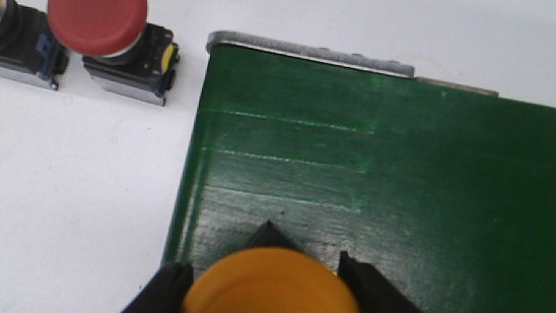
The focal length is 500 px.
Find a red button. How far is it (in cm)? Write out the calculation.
Location: (96, 10)
Endpoints: (48, 8), (147, 8)
Span in pixels = 147 - 48 = 99 px
Actual span ≈ 3.7 cm
Distance = focal length × actual span / span in pixels = 500 × 3.7 / 99 = 18.7 cm
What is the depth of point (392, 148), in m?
0.186
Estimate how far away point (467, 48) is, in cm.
26.5
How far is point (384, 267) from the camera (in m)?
0.180
